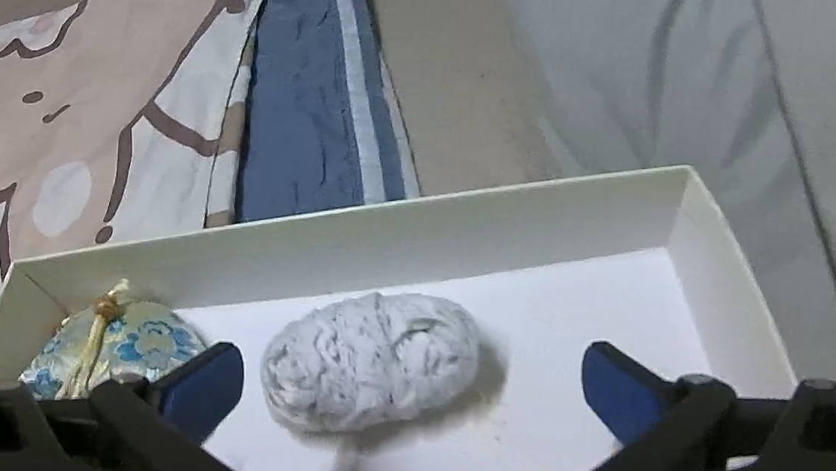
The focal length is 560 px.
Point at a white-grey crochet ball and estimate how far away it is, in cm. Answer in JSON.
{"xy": [369, 373], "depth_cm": 17.8}
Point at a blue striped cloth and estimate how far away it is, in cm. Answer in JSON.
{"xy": [316, 93], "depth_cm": 33.0}
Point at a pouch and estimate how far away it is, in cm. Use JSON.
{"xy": [135, 343], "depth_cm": 20.4}
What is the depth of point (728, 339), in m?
0.184
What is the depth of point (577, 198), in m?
0.212
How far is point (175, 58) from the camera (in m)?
0.364
